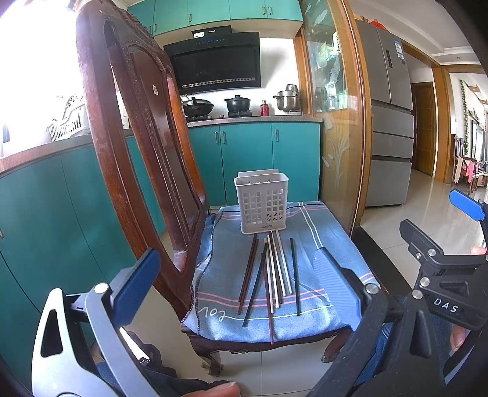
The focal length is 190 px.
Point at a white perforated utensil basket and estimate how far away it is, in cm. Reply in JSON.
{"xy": [263, 189], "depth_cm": 49.2}
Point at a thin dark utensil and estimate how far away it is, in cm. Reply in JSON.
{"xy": [263, 255], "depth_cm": 44.8}
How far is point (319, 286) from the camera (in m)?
0.341
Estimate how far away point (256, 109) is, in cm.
176.6
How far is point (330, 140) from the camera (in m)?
1.311
